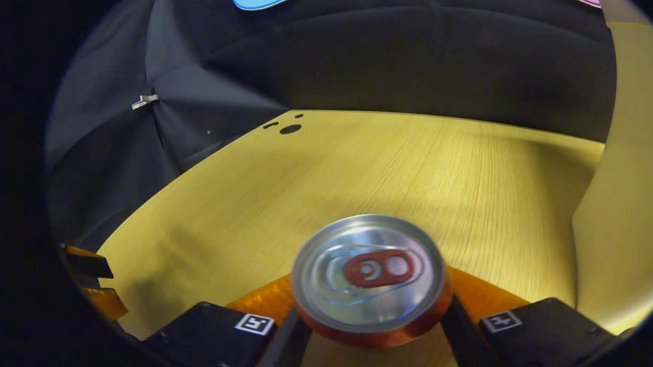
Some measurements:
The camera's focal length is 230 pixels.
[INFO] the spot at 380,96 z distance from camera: 45 centimetres
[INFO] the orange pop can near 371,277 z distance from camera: 9 centimetres
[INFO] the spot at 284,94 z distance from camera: 58 centimetres
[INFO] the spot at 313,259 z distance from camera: 10 centimetres
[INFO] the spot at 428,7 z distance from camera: 21 centimetres
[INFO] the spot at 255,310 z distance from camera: 9 centimetres
